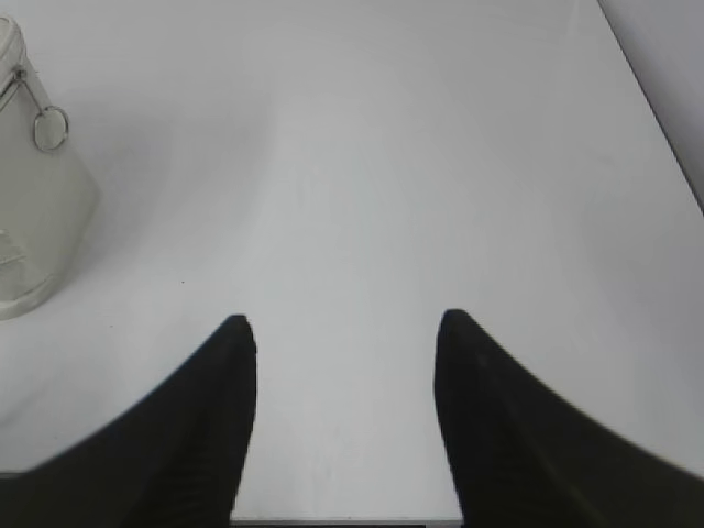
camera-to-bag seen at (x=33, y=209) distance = 356 mm.
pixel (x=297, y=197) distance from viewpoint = 439 mm.
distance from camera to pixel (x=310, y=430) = 330 mm.
